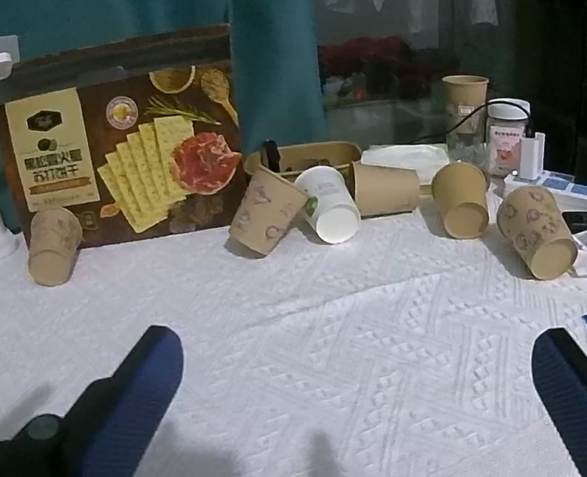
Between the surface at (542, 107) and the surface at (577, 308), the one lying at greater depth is the surface at (542, 107).
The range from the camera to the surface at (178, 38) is 512 mm.
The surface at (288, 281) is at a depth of 491 mm.
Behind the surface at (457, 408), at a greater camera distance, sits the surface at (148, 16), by 305 mm.
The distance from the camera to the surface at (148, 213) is 598 mm.
